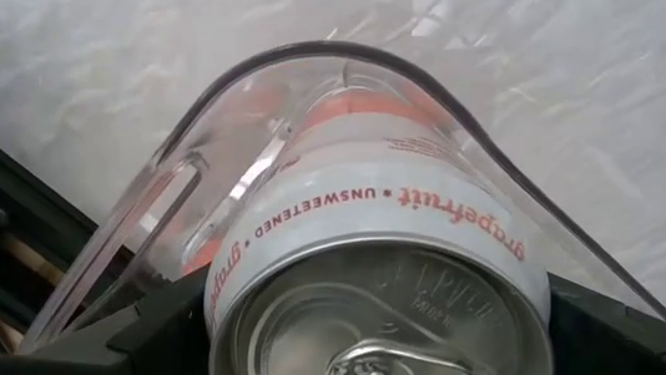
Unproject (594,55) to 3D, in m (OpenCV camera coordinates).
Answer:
(0.104, -0.053, 0.161)

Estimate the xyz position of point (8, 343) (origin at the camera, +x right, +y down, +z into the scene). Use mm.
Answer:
(-202, 97, 245)

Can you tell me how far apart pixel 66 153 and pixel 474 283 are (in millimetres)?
208

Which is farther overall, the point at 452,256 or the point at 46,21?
the point at 46,21

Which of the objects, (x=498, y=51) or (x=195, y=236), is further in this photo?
(x=195, y=236)

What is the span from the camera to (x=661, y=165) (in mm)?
174

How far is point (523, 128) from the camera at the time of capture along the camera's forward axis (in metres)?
0.174

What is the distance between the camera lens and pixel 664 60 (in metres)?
0.159

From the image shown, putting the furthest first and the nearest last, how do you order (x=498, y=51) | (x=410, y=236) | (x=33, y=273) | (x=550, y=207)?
1. (x=33, y=273)
2. (x=550, y=207)
3. (x=498, y=51)
4. (x=410, y=236)

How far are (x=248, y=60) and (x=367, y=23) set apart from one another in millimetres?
52

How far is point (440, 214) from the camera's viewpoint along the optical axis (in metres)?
0.065

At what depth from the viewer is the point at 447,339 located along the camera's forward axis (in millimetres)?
70

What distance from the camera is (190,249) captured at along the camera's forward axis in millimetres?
212

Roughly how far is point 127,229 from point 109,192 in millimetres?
21

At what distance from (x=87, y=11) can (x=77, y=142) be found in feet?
0.201

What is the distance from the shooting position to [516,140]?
176 millimetres

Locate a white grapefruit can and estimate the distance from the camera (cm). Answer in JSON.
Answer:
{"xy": [379, 307], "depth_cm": 6.8}

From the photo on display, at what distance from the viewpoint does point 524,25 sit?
16.0 cm
